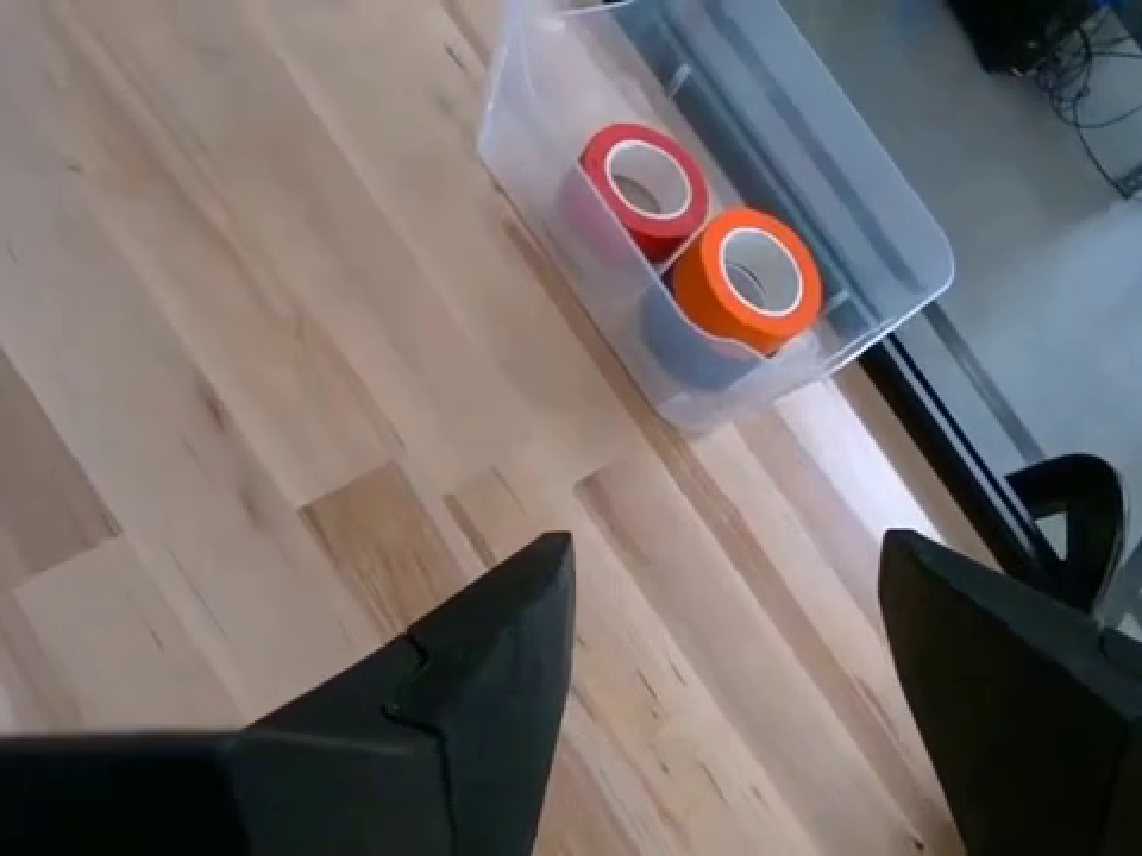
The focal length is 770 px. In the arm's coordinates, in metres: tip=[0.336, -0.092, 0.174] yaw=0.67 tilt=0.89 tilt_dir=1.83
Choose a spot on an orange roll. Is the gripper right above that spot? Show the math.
Orange roll: pixel (753, 272)
Where the gripper would land: (456, 694)
Error right in the picture ≈ 0.099 m
Error up in the picture ≈ 0.177 m
Picture right, in the arm's axes = (cos(yaw), sin(yaw)) = (cos(0.67), sin(0.67)) = (0.784, 0.621)
Picture up, in the arm's axes = (-sin(yaw), cos(yaw)) = (-0.621, 0.784)
Move = error right × picture right + error up × picture up = 0.099 × (0.784, 0.621) + 0.177 × (-0.621, 0.784) = (-0.032, 0.200) m
Goal = tip + move = (0.336, -0.092) + (-0.032, 0.200) = (0.304, 0.108) m
Length of the move = √((-0.032)² + 0.200²) = 0.203 m
Lined up (within 0.02 m)? 0.203 ≥ 0.02, so no
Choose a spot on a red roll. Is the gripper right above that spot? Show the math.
Red roll: pixel (645, 184)
Where the gripper would land: (456, 694)
Error right in the picture ≈ 0.059 m
Error up in the picture ≈ 0.233 m
Picture right, in the arm's axes = (cos(yaw), sin(yaw)) = (cos(0.67), sin(0.67)) = (0.784, 0.621)
Picture up, in the arm's axes = (-sin(yaw), cos(yaw)) = (-0.621, 0.784)
Move = error right × picture right + error up × picture up = 0.059 × (0.784, 0.621) + 0.233 × (-0.621, 0.784) = (-0.098, 0.219) m
Goal = tip + move = (0.336, -0.092) + (-0.098, 0.219) = (0.238, 0.127) m
Length of the move = √((-0.098)² + 0.219²) = 0.240 m
Lined up (within 0.02 m)? 0.240 ≥ 0.02, so no
